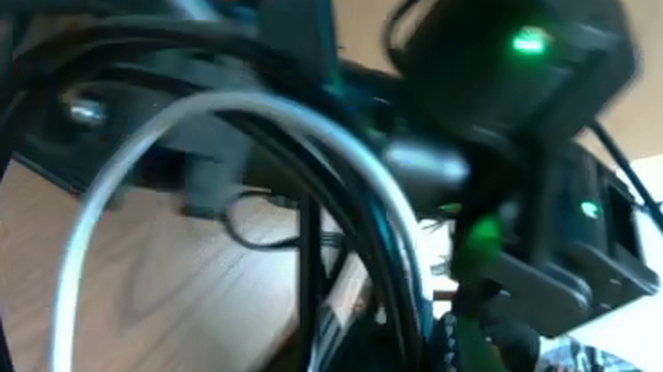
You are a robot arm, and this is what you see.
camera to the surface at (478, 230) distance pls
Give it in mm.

224 millimetres

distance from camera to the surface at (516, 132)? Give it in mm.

194 millimetres

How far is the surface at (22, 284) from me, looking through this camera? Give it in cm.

41.1 centimetres

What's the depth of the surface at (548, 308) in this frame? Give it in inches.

8.8 inches

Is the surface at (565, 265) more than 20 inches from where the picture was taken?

no

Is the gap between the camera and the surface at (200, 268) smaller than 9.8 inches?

no

